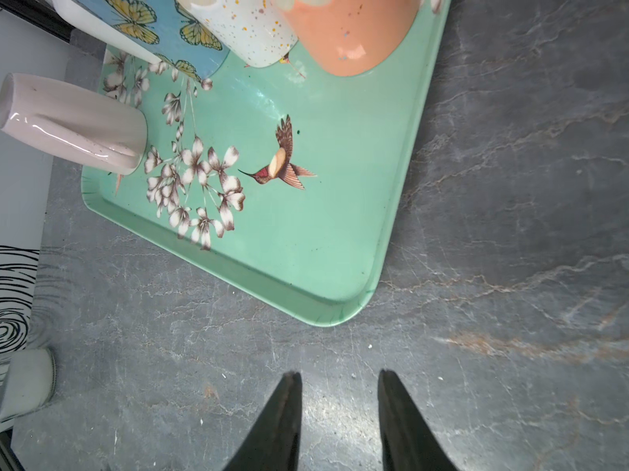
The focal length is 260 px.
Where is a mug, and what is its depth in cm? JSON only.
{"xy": [65, 120], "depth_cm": 26.2}
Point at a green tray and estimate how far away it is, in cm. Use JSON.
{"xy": [301, 252], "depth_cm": 20.9}
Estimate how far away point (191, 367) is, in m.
0.265
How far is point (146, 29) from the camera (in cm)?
21.7
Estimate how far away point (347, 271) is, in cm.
19.0
